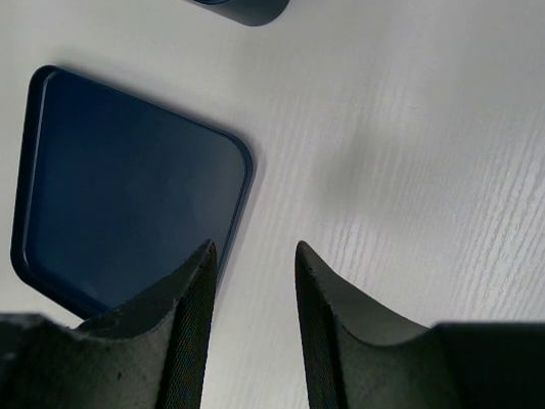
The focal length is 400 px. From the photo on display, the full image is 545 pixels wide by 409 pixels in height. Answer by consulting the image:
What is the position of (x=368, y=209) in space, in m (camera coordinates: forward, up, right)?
(0.230, -0.003, 0.055)

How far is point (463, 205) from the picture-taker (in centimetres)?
21.2

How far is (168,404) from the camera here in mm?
69

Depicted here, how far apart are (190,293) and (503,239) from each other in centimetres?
18.0

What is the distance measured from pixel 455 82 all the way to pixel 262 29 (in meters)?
0.110

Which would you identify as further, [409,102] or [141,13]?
[141,13]

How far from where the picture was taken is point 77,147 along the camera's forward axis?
296mm

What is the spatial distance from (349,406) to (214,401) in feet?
0.883

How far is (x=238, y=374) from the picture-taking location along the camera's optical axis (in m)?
0.287

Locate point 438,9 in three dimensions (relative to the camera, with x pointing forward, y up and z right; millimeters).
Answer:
(198, 97, 82)

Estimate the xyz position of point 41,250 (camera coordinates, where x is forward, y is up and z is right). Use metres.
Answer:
(0.332, -0.039, -0.196)

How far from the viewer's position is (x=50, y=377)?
1.42 inches

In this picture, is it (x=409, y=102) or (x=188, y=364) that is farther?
(x=409, y=102)

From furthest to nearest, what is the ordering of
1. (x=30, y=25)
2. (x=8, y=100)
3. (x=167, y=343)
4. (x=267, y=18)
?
1. (x=8, y=100)
2. (x=30, y=25)
3. (x=267, y=18)
4. (x=167, y=343)

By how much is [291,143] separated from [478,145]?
99 millimetres

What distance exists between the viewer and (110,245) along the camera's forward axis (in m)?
0.304

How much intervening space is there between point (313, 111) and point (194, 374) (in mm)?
169

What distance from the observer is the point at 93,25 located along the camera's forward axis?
0.885 feet

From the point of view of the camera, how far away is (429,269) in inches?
8.85

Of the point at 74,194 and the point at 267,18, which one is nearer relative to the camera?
the point at 267,18

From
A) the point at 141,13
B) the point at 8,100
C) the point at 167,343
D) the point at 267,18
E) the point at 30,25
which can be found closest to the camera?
the point at 167,343

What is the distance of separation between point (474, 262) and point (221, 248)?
0.500 feet

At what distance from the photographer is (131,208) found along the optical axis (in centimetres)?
28.9
